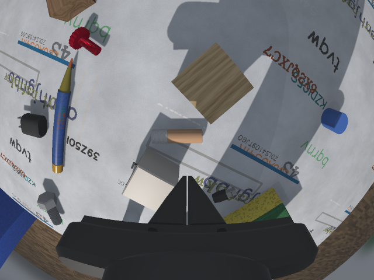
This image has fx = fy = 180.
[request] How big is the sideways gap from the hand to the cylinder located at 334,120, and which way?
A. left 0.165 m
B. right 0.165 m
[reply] B
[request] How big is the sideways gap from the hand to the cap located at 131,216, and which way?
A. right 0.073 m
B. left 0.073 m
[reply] B
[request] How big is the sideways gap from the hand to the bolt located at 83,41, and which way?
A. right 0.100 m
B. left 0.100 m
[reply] B
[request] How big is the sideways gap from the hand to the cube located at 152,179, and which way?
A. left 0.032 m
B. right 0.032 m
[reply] A
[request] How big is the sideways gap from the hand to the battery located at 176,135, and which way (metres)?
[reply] left 0.010 m
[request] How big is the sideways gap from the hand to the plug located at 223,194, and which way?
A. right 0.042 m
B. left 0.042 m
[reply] A
